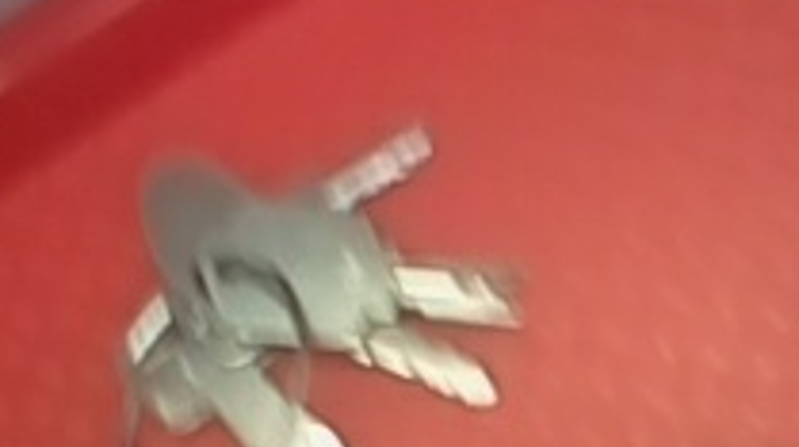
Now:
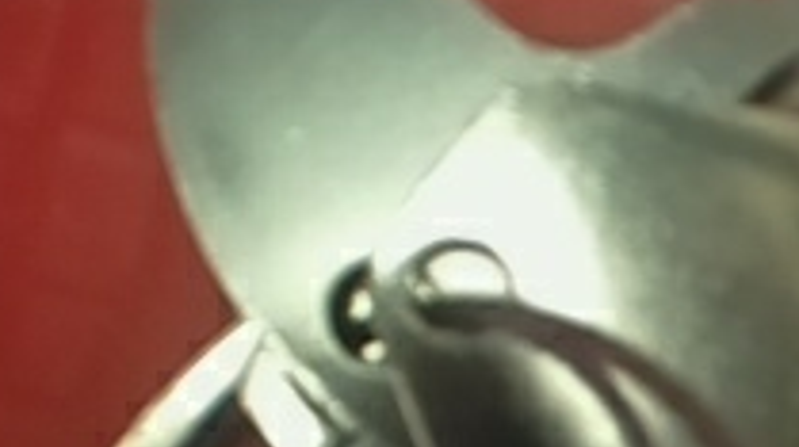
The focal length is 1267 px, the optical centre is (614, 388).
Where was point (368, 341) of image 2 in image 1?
[206, 286]
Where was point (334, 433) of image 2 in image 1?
[196, 319]
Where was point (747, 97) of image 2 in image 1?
[326, 206]
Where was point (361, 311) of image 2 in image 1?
[204, 276]
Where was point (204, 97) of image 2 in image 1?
[158, 216]
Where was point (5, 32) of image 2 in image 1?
[98, 205]
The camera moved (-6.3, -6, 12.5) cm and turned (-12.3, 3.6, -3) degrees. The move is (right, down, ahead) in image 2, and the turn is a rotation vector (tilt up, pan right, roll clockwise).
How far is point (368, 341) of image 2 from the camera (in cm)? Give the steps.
Same point in image 1: (206, 286)
Lens distortion: small
Without the rotation = (206, 286) rotated by (12.3, -3.6, 3) degrees = (109, -28)
Disparity in y = -28 − 341 = -369 px
Pixels from centre = -28 − 388 = -416 px
Depth = (focal length × move down − pixels from centre × move ahead) / disparity = (1267 × (-6) − (-416) × 12.5) / (-369) = (-7602 − (-5200)) / (-369) = -2402 / (-369) = 6.5 cm
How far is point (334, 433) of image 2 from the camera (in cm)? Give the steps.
Same point in image 1: (196, 319)
Lens distortion: small
Without the rotation = (196, 319) rotated by (12.3, -3.6, 3) degrees = (99, 8)
Disparity in y = 8 − 433 = -425 px
Pixels from centre = 8 − 388 = -380 px
Depth = (focal length × move down − pixels from centre × move ahead) / disparity = (1267 × (-6) − (-380) × 12.5) / (-425) = (-7602 − (-4750)) / (-425) = -2852 / (-425) = 6.7 cm
